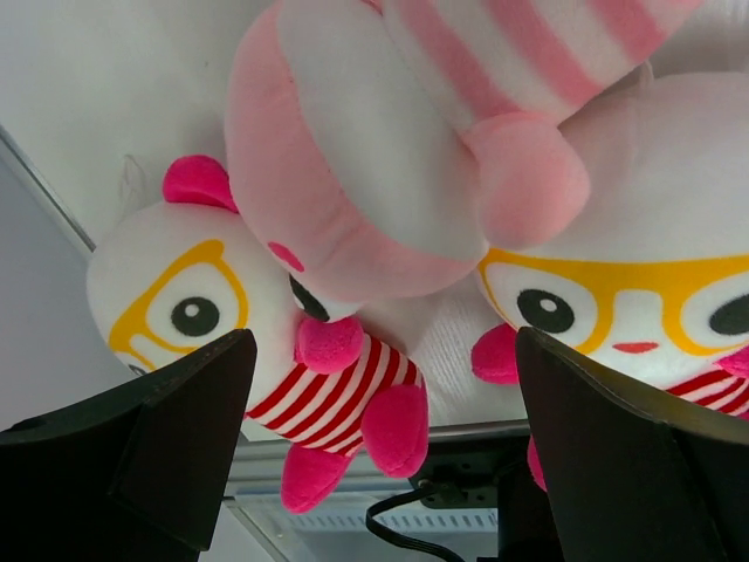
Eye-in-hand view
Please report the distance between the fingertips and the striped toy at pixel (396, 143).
0.062 meters.

